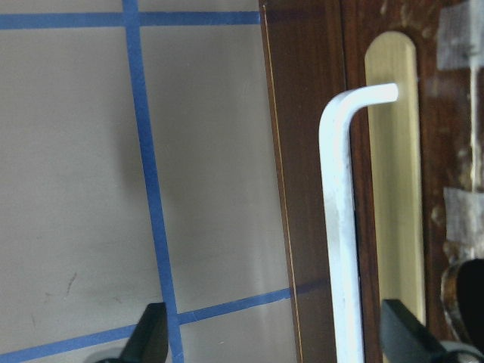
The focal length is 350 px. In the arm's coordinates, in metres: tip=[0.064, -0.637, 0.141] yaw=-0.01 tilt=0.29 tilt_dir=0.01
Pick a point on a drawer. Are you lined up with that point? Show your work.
Drawer: pixel (432, 128)
Spot straight below the gripper: (212, 235)
Offset right in the picture ~ 0.055 m
Offset up in the picture ~ 0.079 m
Picture right, in the arm's axes = (cos(yaw), sin(yaw)) = (cos(-0.01), sin(-0.01)) = (1.000, -0.010)
Picture up, in the arm's axes = (-sin(yaw), cos(yaw)) = (0.010, 1.000)
Move = offset right * picture right + offset up * picture up = 0.055 * (1.000, -0.010) + 0.079 * (0.010, 1.000) = (0.056, 0.078) m
Target = tip + move = (0.064, -0.637) + (0.056, 0.078) = (0.120, -0.559) m
Distance to move = sqrt(0.056**2 + 0.078**2) = 0.096 m
Lined up (within 0.02 m)? 0.096 >= 0.02, so no
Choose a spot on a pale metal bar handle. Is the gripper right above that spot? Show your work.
Pale metal bar handle: pixel (336, 228)
Spot straight below the gripper: (212, 235)
Offset right in the picture ~ 0.024 m
Offset up in the picture ~ 0.038 m
Picture right, in the arm's axes = (cos(yaw), sin(yaw)) = (cos(-0.01), sin(-0.01)) = (1.000, -0.010)
Picture up, in the arm's axes = (-sin(yaw), cos(yaw)) = (0.010, 1.000)
Move = offset right * picture right + offset up * picture up = 0.024 * (1.000, -0.010) + 0.038 * (0.010, 1.000) = (0.024, 0.038) m
Target = tip + move = (0.064, -0.637) + (0.024, 0.038) = (0.088, -0.599) m
Distance to move = sqrt(0.024**2 + 0.038**2) = 0.045 m
Lined up (within 0.02 m)? 0.045 >= 0.02, so no
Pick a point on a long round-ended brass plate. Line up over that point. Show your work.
Long round-ended brass plate: pixel (393, 189)
Spot straight below the gripper: (212, 235)
Offset right in the picture ~ 0.053 m
Offset up in the picture ~ 0.053 m
Picture right, in the arm's axes = (cos(yaw), sin(yaw)) = (cos(-0.01), sin(-0.01)) = (1.000, -0.010)
Picture up, in the arm's axes = (-sin(yaw), cos(yaw)) = (0.010, 1.000)
Move = offset right * picture right + offset up * picture up = 0.053 * (1.000, -0.010) + 0.053 * (0.010, 1.000) = (0.054, 0.052) m
Target = tip + move = (0.064, -0.637) + (0.054, 0.052) = (0.118, -0.585) m
Distance to move = sqrt(0.054**2 + 0.052**2) = 0.075 m
Lined up to begin with (within 0.02 m)? 0.075 >= 0.02, so no
